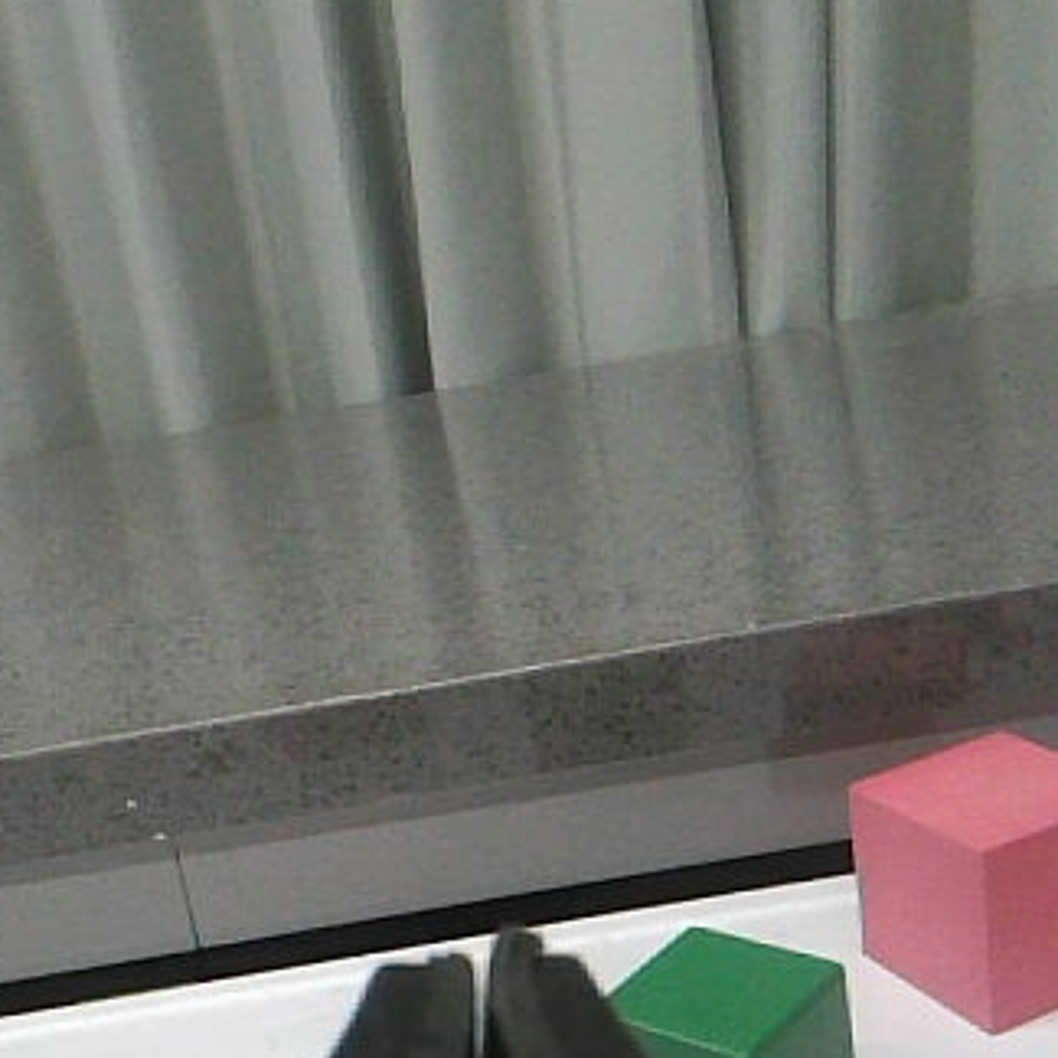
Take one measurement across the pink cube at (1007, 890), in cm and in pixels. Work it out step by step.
Physical size ~ 8.9 cm
Edges: (992, 736), (1020, 1019)
Apparent size = sqrt((1020 - 992)**2 + (1019 - 736)**2) = 284 px
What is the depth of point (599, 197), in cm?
108.4
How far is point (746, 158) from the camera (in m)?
1.087
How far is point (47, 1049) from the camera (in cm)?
54.4
